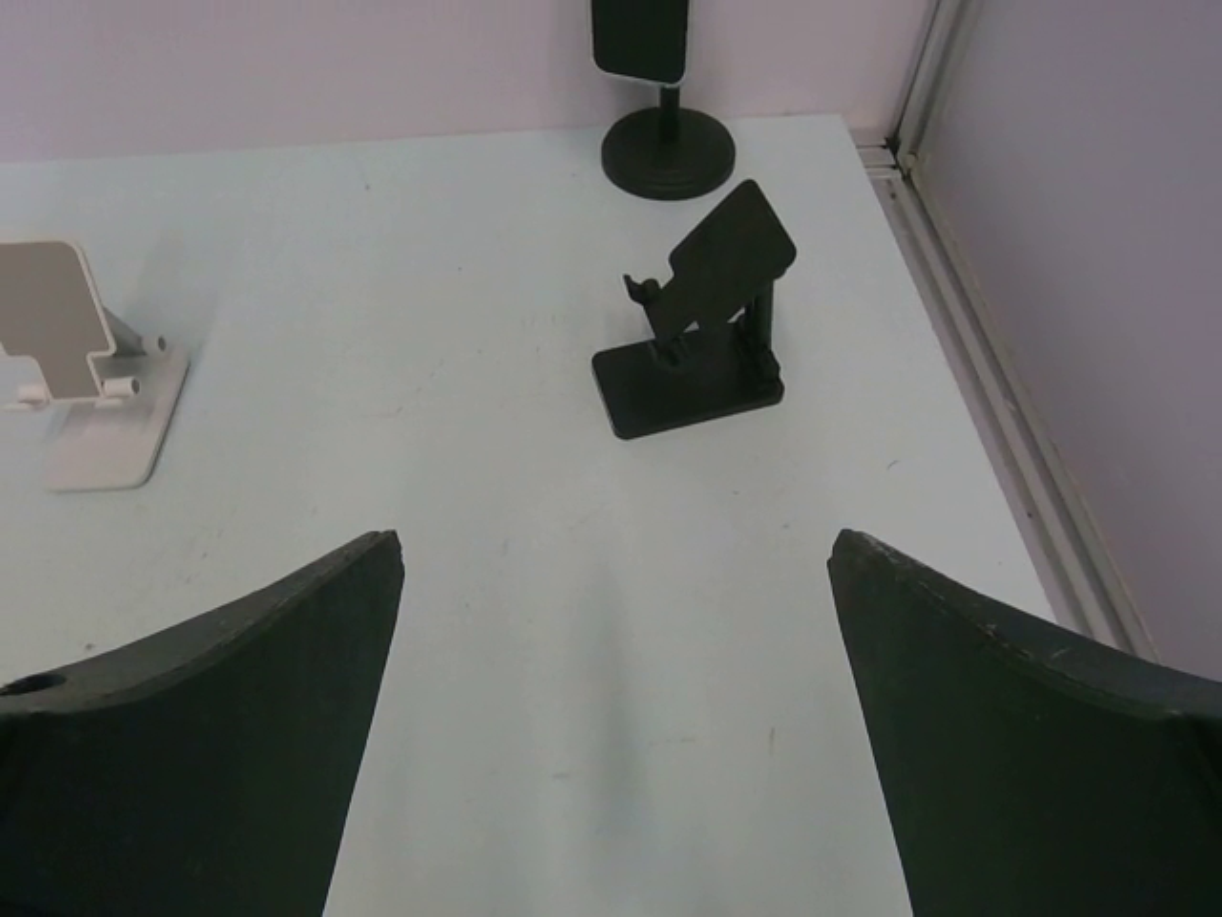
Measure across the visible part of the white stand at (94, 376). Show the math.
Physical size ≈ 12.4 cm
Edge pixels: (94, 287), (94, 490)
Size in the image = 490 - 287 = 203 px
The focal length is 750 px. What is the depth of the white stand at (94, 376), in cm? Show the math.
Depth = focal length * physical size / size in the image = 750 * 12.4 / 203 = 45.8 cm
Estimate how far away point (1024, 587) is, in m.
0.408
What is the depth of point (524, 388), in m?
0.491
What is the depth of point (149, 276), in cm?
55.5
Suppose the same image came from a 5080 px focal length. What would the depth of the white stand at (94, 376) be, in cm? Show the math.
Depth = focal length * physical size / size in the image = 5080 * 12.4 / 203 = 310.3 cm
